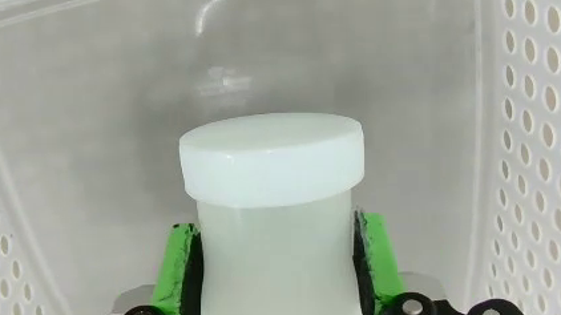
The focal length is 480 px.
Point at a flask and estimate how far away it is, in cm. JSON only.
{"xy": [270, 157], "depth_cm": 11.9}
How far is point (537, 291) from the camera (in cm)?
14.7
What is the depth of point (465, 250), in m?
0.192
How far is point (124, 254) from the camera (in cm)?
18.4
